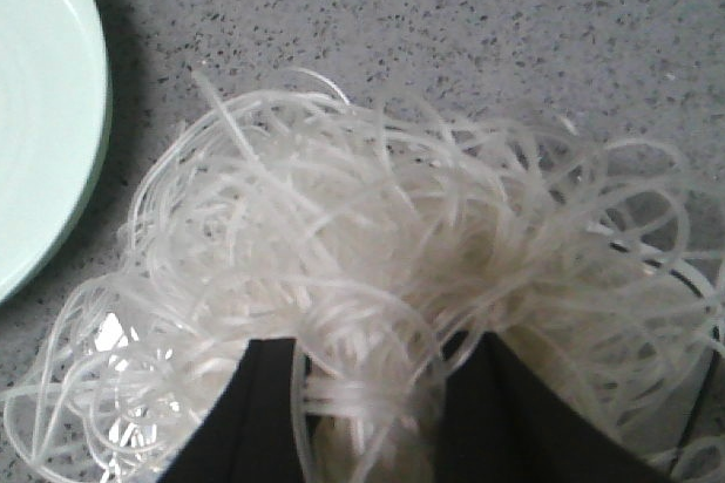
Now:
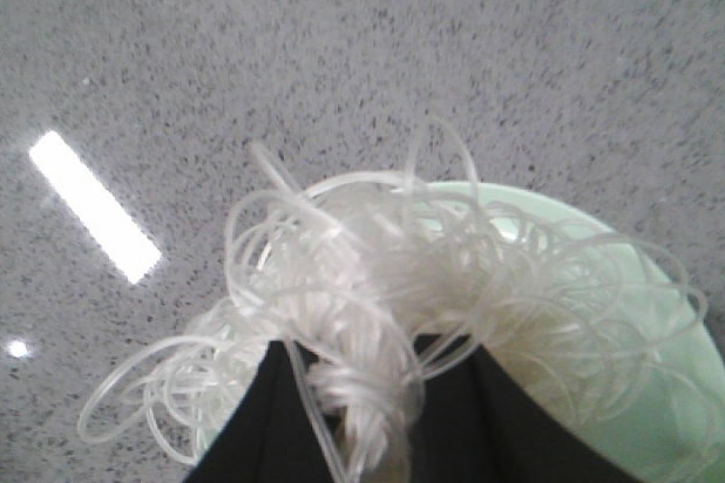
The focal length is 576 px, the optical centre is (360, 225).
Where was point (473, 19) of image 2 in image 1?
out of view
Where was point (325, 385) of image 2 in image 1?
moved
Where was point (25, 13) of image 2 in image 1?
out of view
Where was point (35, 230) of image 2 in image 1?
out of view
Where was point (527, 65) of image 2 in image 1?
out of view
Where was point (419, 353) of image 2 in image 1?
on the gripper
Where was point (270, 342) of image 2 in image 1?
on the gripper
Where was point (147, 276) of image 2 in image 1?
out of view
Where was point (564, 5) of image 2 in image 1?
out of view
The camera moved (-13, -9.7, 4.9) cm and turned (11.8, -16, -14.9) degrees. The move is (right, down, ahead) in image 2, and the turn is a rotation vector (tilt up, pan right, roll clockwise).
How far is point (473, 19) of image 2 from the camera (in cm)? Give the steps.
Match in image 1: out of view, so can't triangulate
Depth by eye ~ 29.0 cm
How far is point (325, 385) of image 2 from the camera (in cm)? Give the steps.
Match in image 1: it moved, so can't triangulate
Depth by eye ~ 9.7 cm
